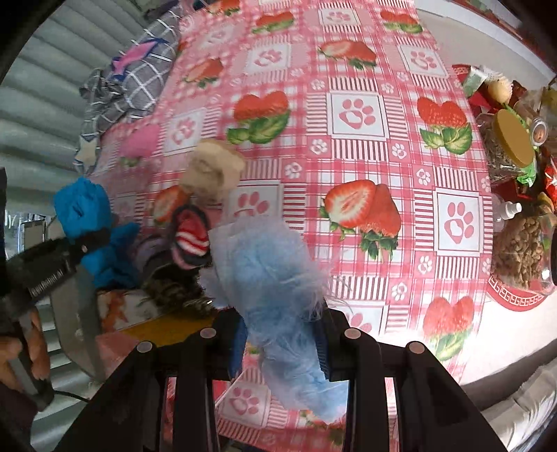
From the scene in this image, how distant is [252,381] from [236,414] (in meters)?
0.075

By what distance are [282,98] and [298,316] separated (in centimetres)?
25.5

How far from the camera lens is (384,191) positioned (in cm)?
20.5

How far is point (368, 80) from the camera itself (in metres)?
0.210

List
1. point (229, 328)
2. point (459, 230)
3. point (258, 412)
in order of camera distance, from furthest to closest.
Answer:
point (258, 412) > point (459, 230) > point (229, 328)

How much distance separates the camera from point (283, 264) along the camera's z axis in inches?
4.39

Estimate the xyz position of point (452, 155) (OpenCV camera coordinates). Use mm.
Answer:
(204, -97, 182)

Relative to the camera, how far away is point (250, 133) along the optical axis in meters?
0.242

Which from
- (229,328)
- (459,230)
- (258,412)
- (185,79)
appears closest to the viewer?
(229,328)

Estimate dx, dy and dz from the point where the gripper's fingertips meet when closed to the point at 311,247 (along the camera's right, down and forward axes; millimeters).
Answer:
(31, -26, 89)

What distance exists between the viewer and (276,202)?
23.1 cm

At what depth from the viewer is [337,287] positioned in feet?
0.691

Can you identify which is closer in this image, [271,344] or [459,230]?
[271,344]

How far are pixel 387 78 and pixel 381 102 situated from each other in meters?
0.052

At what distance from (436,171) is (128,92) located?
49.9 cm

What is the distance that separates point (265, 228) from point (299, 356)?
0.238 ft

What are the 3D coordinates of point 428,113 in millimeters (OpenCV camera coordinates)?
(187, -156, 190)

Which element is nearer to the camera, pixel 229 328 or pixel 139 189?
pixel 229 328

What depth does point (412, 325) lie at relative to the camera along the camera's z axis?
189 mm

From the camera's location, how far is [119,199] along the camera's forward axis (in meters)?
0.298

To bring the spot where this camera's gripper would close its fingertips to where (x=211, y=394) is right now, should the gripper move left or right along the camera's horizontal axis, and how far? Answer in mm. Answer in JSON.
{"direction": "left", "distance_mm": 23}

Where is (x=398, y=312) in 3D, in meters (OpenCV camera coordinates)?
(0.125, 0.080, 0.194)

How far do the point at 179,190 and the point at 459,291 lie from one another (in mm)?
372

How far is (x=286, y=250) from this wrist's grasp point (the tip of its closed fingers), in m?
0.033

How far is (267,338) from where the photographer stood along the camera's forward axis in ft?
0.330

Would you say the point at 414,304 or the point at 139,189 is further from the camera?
the point at 139,189

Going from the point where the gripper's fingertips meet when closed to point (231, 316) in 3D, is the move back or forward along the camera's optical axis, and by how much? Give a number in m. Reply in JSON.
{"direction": "back", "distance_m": 0.036}
